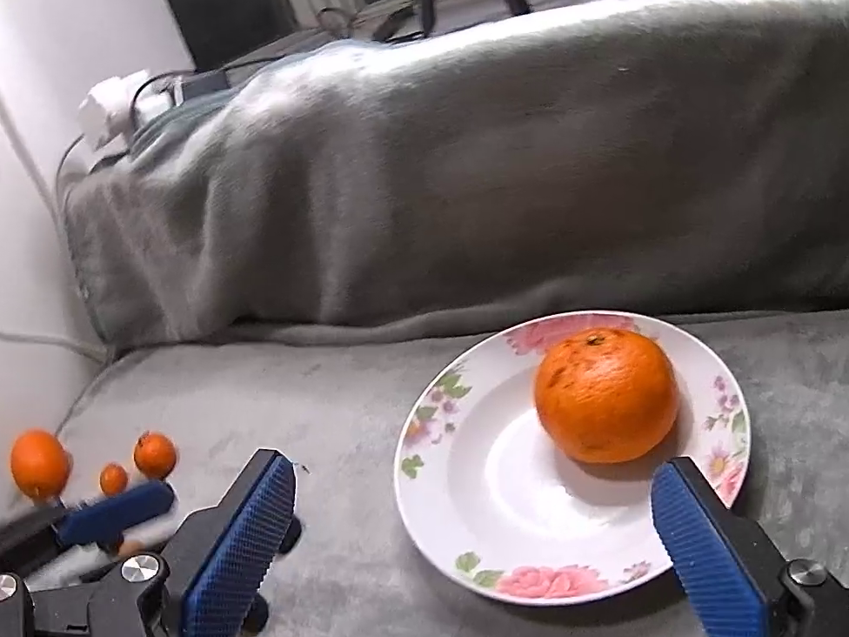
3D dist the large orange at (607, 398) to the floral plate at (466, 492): 9.1 centimetres.
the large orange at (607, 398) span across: 7.4 centimetres.
